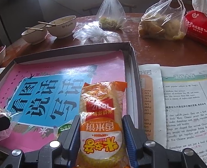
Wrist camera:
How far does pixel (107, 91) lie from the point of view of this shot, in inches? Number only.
4.9
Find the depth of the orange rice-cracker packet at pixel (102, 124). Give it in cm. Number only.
10.2
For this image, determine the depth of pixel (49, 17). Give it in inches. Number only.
45.9
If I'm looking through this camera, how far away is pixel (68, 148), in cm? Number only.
7.5
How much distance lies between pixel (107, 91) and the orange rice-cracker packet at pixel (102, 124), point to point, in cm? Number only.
3.4
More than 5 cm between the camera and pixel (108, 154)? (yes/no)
yes
